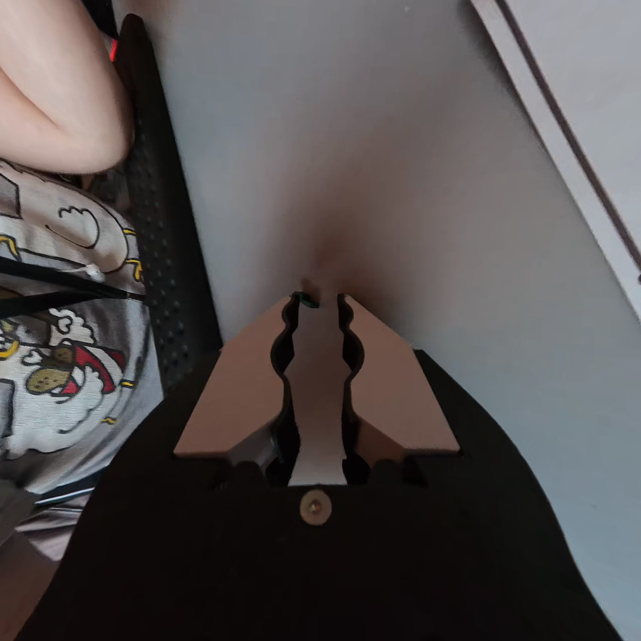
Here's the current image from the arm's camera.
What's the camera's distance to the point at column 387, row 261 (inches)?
5.5 in
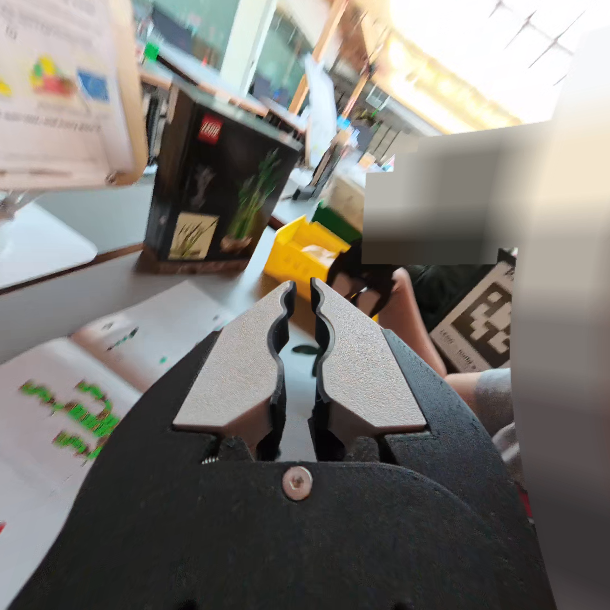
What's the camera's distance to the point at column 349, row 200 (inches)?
31.8 in
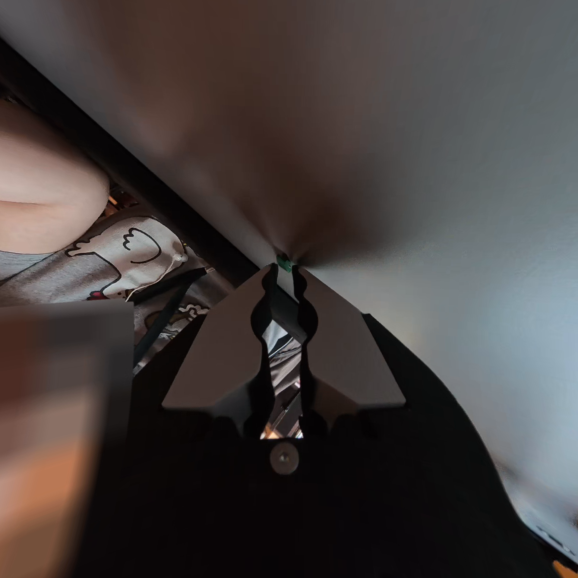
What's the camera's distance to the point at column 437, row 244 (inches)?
2.6 in
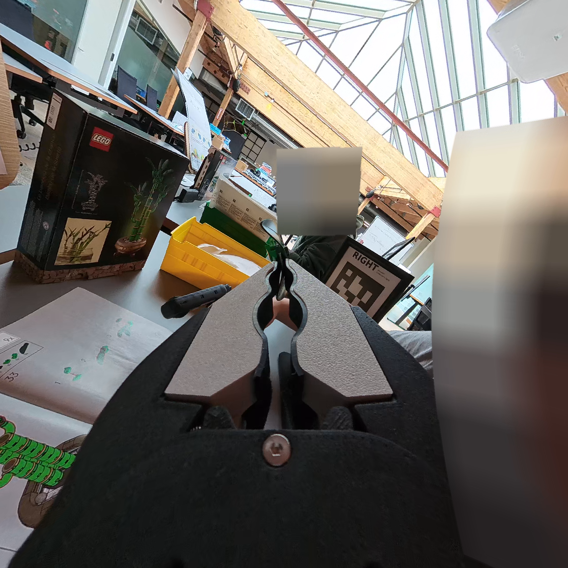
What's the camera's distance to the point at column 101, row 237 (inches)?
15.8 in
